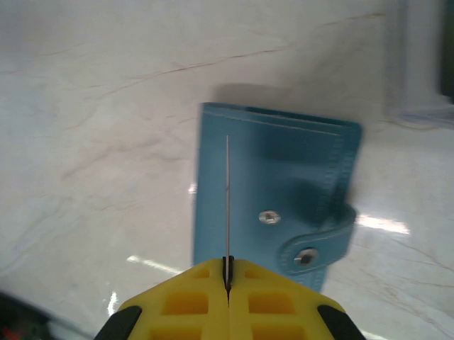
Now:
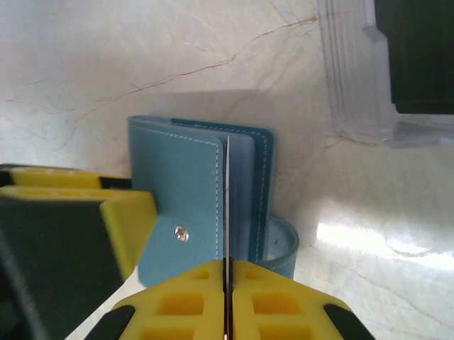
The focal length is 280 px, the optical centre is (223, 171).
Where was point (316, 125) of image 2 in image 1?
[369, 111]
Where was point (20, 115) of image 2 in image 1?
[25, 90]
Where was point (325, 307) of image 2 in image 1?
on the gripper
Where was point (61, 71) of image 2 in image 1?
[83, 45]
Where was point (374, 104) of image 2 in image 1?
[425, 94]
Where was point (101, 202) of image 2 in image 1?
moved
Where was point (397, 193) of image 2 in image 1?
[435, 170]
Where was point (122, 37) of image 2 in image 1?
[165, 14]
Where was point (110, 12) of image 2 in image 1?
out of view
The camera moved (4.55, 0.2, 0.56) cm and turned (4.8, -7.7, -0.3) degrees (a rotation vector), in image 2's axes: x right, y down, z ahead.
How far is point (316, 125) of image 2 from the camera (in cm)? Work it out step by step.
Match in image 1: (369, 111)
Lens distortion: small
Corrected for the turn = (369, 111) rotated by (-4.8, 7.7, 0.3) degrees = (418, 132)
Shift in x = 418 - 316 = 102 px
Pixels from centre = 418 - 223 = 195 px
Depth = (focal length * move right - pixels from centre * move ahead) / shift = (280 * 4.55 - 195 * 0.56) / 102 = (1274 - 109.2) / 102 = 1164.8 / 102 = 11.4 cm
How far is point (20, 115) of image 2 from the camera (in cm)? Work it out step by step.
Match in image 1: (25, 90)
Lens distortion: small
Corrected for the turn = (25, 90) rotated by (-4.8, 7.7, 0.3) degrees = (80, 119)
Shift in x = 80 - 20 = 60 px
Pixels from centre = 80 - 223 = -143 px
Depth = (focal length * move right - pixels from centre * move ahead) / shift = (280 * 4.55 - (-143) * 0.56) / 60 = (1274 - (-80.08)) / 60 = 1354.08 / 60 = 22.6 cm
